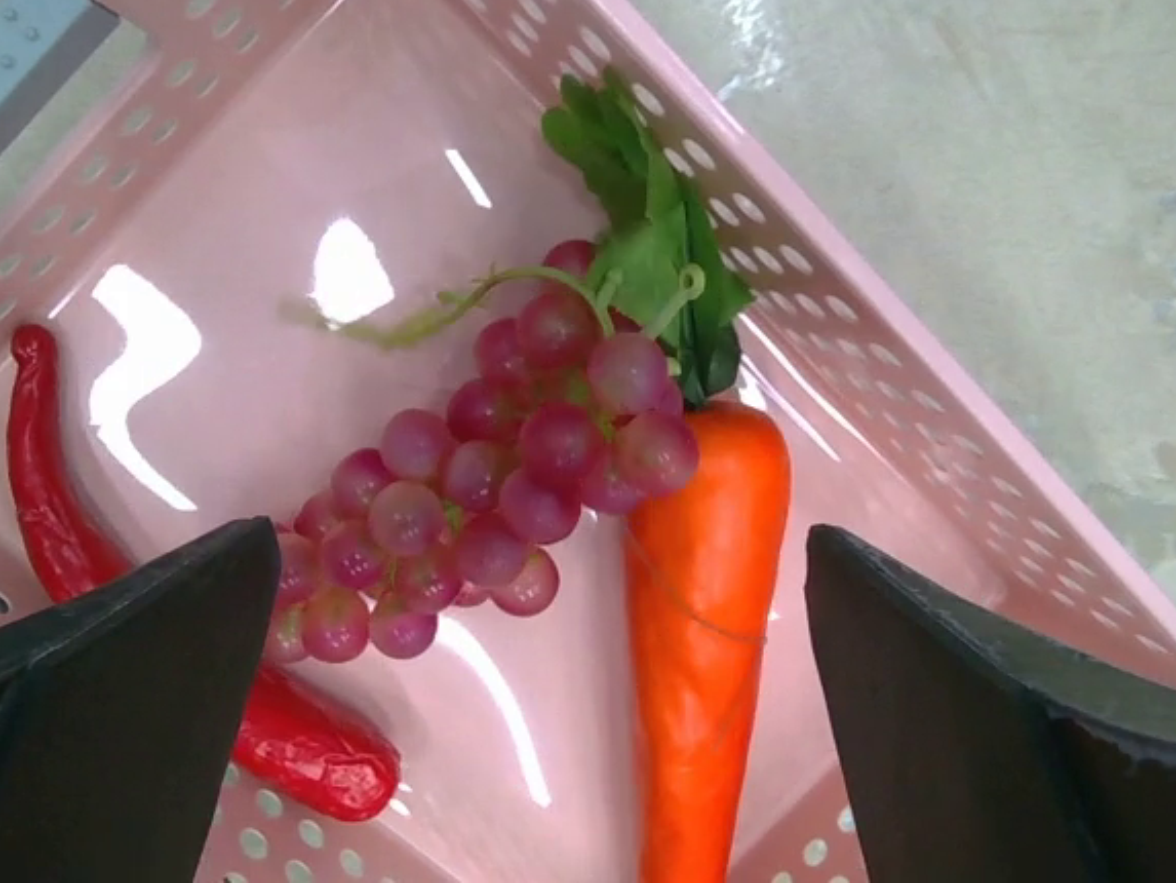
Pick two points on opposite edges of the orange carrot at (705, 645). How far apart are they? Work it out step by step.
Real size ≈ 3.4 cm
Opposite edges: (630, 633), (760, 654)
Apparent size = √((760 - 630)² + (654 - 633)²) = 132 px
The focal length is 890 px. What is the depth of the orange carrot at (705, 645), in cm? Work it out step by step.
Depth = focal length × real size / apparent size = 890 × 3.4 / 132 = 22.9 cm
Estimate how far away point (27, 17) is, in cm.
14.7
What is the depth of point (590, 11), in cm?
16.3
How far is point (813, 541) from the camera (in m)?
0.15
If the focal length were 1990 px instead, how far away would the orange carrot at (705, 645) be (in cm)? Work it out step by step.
Depth = focal length × real size / apparent size = 1990 × 3.4 / 132 = 51.3 cm
